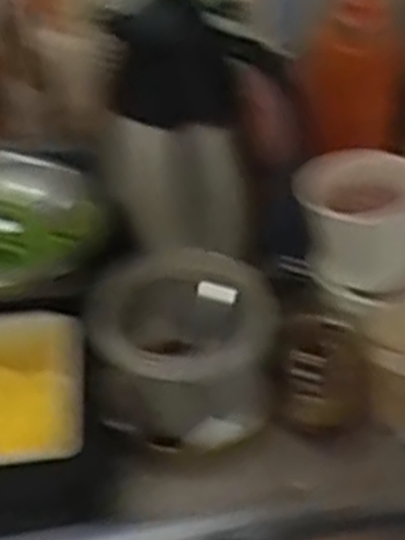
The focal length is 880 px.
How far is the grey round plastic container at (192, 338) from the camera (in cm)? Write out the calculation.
Edge pixels: (181, 248), (180, 448)
Real size ≈ 15.4 cm
Apparent size = √((181 − 180)² + (448 − 248)²) = 200 px
Distance from the camera = focal length × real size ÷ apparent size = 880 × 15.4 ÷ 200 = 67.8 cm
